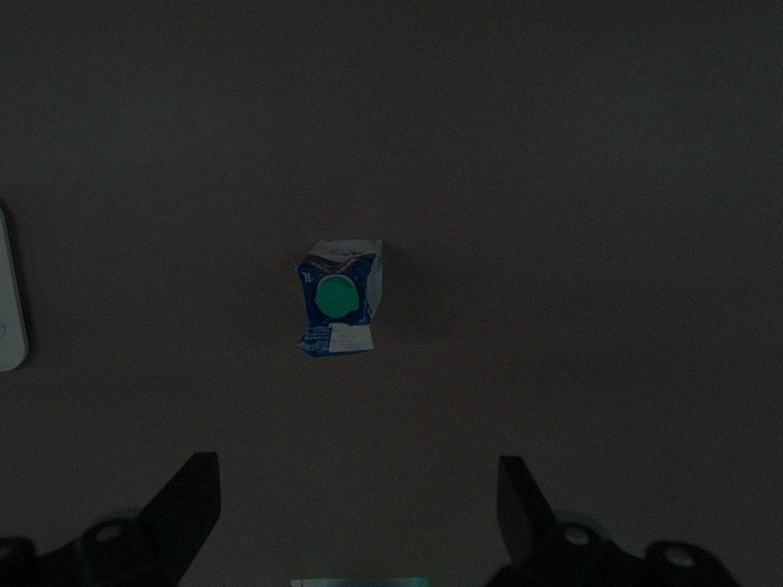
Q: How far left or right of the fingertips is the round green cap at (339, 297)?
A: 30 millimetres left
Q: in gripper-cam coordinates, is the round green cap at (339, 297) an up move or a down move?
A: up
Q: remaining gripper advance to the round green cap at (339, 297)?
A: roughly 213 millimetres
